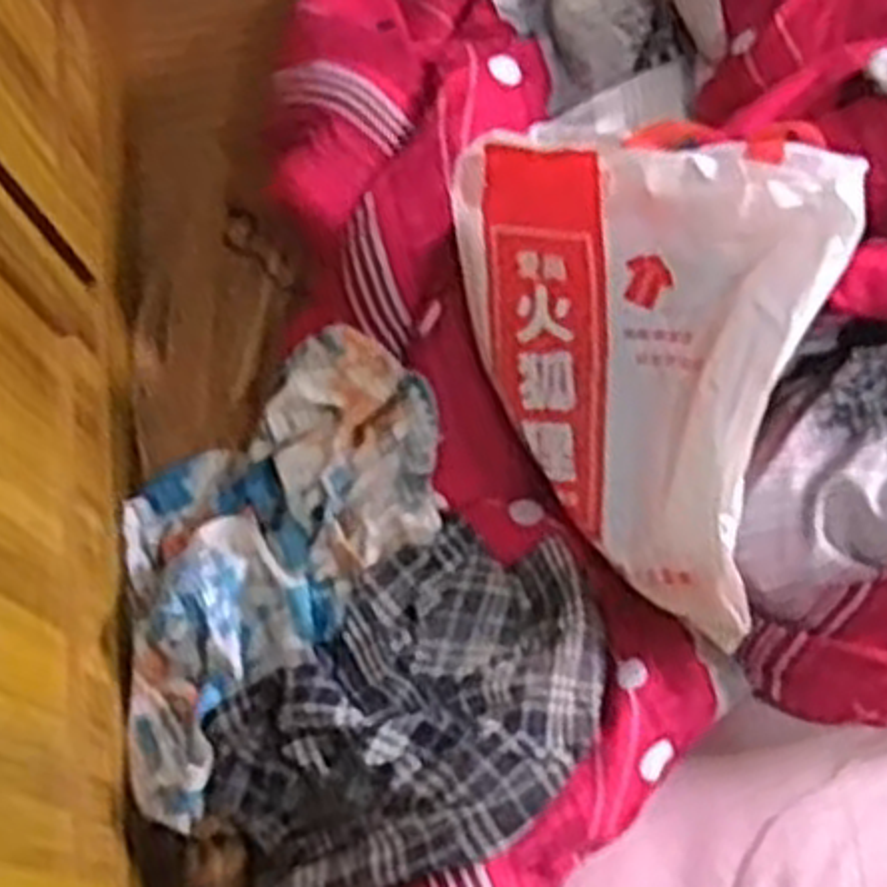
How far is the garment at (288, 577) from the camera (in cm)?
118.2
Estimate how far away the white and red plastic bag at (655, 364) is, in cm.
109.2
